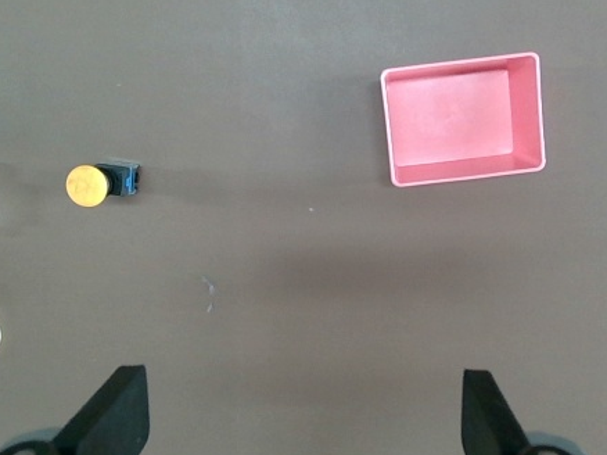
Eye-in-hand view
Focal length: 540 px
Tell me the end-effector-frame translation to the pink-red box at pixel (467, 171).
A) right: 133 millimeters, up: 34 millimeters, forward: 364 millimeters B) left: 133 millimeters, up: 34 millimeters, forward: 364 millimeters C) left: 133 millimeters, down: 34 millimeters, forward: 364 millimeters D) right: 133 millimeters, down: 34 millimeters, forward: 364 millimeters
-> A
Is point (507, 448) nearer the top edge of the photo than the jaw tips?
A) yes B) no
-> B
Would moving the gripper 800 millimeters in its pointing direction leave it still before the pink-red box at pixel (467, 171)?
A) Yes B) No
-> B
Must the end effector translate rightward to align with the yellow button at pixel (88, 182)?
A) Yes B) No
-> B
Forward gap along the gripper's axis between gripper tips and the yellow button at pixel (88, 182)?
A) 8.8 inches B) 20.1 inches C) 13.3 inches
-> C
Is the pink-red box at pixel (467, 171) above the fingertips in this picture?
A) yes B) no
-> A
